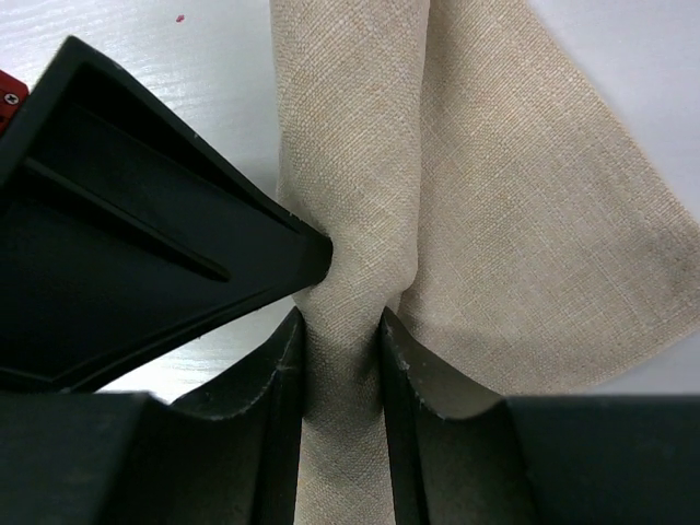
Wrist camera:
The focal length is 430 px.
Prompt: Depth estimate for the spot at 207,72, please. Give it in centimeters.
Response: 15.4 cm

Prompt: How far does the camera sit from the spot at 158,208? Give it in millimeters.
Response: 91 mm

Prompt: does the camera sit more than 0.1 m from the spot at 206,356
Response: yes

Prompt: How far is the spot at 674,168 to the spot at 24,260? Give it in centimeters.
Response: 15.0 cm

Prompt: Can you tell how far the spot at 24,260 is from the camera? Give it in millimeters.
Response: 76 mm

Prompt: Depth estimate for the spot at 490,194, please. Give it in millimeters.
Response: 129 mm

